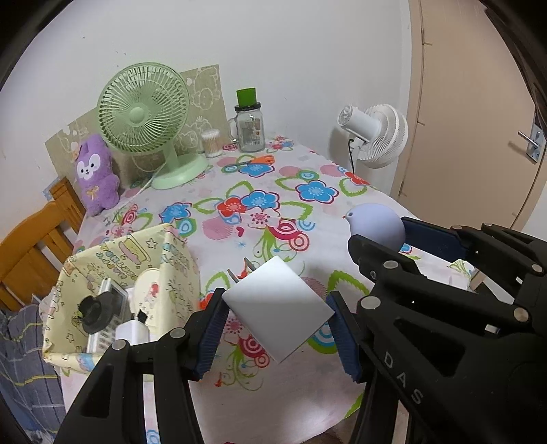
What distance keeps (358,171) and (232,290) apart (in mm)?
1159

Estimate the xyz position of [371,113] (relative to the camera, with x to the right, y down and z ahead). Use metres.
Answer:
(0.393, -0.515, 0.688)

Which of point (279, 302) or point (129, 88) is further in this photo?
point (129, 88)

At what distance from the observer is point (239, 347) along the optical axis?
21.0cm

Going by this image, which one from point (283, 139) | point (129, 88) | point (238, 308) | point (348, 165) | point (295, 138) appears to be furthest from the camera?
point (348, 165)

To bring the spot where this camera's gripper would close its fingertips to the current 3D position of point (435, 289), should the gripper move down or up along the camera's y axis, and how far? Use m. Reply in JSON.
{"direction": "up", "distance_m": 0.017}

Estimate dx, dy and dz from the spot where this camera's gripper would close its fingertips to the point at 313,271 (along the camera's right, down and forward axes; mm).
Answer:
(50, 8, 145)

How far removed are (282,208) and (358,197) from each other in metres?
0.152

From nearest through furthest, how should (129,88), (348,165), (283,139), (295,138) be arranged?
(129,88), (283,139), (295,138), (348,165)

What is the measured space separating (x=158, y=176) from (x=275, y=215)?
0.363 m

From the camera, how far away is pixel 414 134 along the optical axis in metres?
0.925

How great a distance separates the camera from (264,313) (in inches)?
3.77

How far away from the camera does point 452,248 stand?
8.9 centimetres

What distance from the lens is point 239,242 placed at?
320 mm

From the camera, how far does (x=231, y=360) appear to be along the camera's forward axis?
19.9cm

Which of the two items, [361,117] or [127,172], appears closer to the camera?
[127,172]

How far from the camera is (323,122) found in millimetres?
764

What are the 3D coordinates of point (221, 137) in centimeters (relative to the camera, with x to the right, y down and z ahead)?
(-16.0, -30.0, 55.9)

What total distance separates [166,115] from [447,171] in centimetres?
128.9

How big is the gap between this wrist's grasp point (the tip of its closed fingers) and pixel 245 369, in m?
0.125

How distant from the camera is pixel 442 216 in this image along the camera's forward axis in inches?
39.14

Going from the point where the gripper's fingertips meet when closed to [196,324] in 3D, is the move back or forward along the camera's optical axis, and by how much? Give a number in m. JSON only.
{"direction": "back", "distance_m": 0.053}

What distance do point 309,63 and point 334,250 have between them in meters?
0.705

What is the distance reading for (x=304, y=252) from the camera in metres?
0.298

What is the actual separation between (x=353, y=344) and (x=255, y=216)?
0.311 metres

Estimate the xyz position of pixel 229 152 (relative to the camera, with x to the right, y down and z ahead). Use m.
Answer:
(-0.138, -0.256, 0.580)

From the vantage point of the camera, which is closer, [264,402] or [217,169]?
[264,402]
